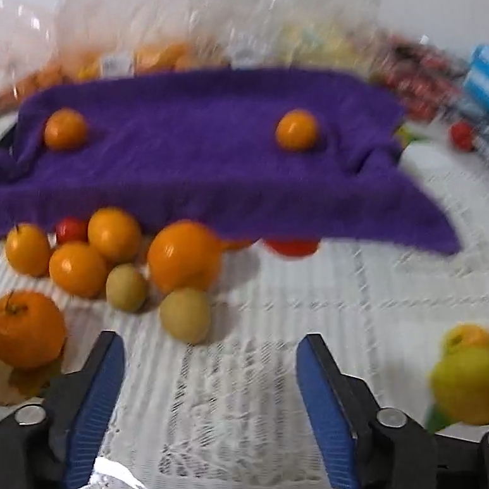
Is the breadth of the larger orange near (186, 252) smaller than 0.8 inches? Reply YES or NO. NO
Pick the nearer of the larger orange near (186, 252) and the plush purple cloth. the larger orange
